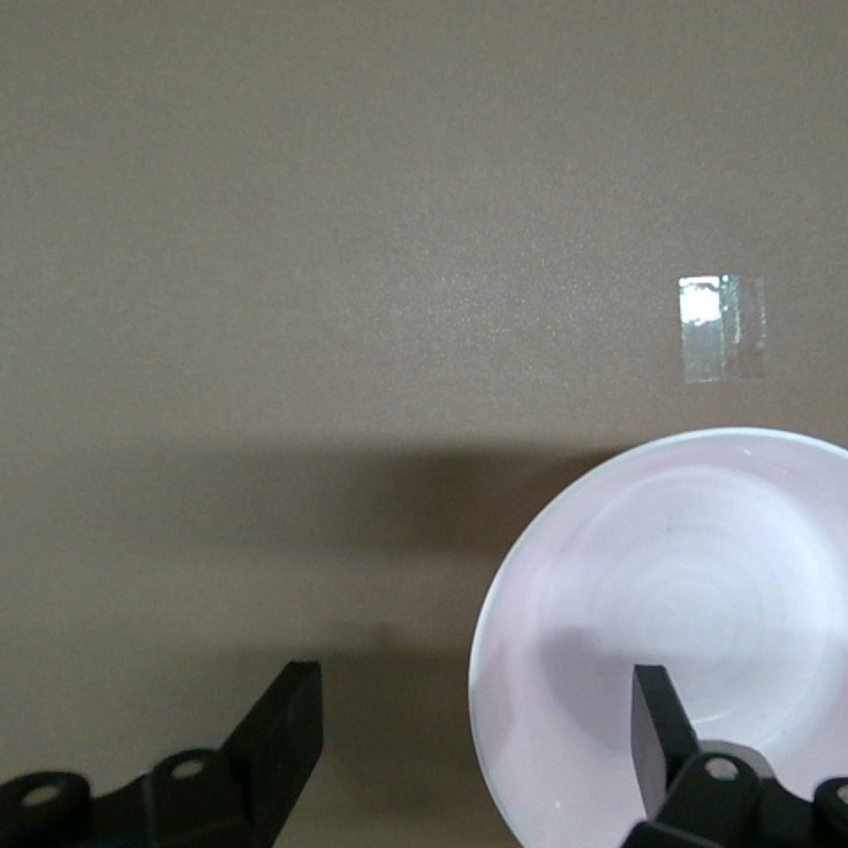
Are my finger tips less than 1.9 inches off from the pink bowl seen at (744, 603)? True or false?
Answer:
false
